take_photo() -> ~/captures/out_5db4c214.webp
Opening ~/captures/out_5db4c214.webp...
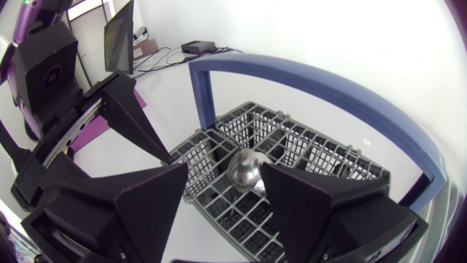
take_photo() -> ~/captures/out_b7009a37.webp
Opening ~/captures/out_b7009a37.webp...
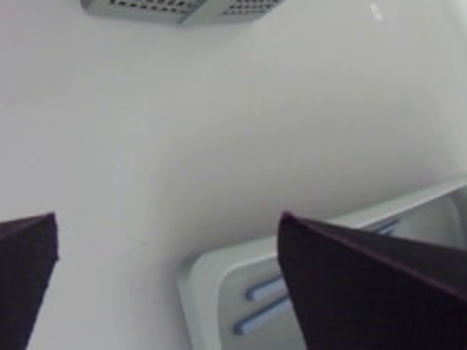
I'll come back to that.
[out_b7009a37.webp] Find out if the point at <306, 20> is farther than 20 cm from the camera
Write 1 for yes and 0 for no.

1

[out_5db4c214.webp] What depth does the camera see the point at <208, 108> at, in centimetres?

18.3

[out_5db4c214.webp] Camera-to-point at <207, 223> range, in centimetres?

21.7

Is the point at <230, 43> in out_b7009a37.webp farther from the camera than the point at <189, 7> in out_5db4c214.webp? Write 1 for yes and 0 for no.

0

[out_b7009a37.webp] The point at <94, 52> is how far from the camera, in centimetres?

25.4

